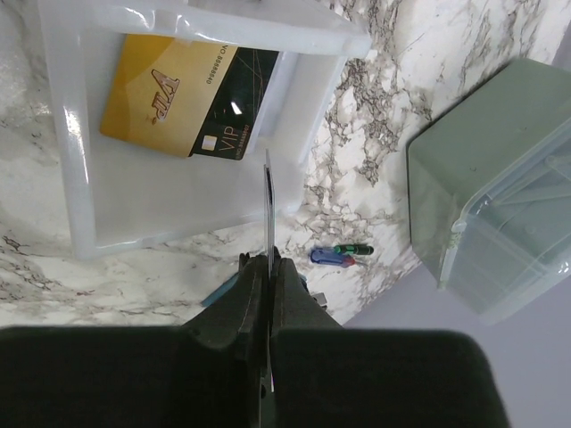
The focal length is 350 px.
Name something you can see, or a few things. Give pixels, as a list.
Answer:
- small clear-white tray [80,178]

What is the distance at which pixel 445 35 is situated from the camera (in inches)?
12.98

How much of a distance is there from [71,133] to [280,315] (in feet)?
0.336

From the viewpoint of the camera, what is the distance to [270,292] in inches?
4.06

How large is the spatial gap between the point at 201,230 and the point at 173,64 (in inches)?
3.71

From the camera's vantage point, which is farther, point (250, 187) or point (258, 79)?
point (250, 187)

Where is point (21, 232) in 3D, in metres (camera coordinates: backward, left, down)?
(-0.233, 0.180, 0.009)

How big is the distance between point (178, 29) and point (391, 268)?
0.769 meters

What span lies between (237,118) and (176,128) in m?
0.040

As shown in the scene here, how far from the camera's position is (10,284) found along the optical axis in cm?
25.8

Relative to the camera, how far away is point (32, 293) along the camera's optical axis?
0.276 m

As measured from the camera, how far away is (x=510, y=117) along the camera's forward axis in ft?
1.277

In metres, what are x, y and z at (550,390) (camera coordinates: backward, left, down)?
(-0.767, -0.581, 0.383)

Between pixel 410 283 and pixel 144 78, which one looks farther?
pixel 410 283

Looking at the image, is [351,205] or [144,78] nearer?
[144,78]

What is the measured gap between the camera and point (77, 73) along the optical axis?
113 mm

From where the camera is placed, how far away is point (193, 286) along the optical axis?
0.398 metres

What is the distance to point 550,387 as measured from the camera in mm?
769
